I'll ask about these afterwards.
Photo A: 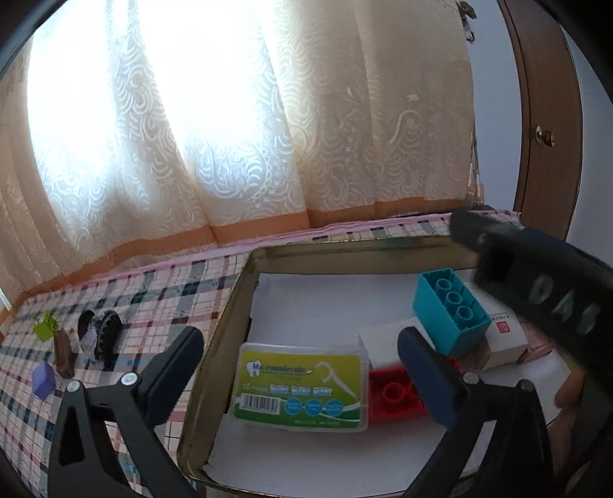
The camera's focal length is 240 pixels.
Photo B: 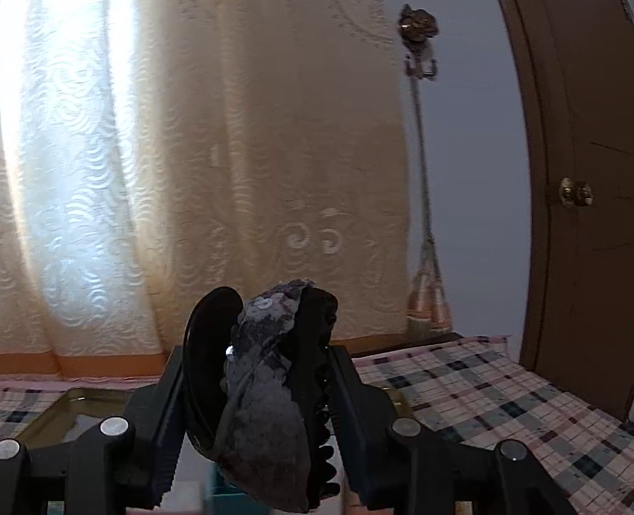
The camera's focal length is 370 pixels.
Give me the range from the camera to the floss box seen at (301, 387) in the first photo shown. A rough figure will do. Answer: 12 centimeters.
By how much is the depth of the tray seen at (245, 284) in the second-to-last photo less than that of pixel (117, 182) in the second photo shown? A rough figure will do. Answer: 15 centimeters.
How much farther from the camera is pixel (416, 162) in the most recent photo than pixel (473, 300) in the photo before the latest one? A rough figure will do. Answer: 39 centimeters.
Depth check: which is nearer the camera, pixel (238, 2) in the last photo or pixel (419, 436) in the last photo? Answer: Pixel (419, 436) in the last photo.
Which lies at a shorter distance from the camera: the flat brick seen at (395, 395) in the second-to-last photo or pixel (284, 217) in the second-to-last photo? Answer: The flat brick seen at (395, 395) in the second-to-last photo.
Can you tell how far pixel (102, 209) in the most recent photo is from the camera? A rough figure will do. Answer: 34 centimeters.
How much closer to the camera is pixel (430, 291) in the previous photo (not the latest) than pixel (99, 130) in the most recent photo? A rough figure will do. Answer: 17 centimeters.
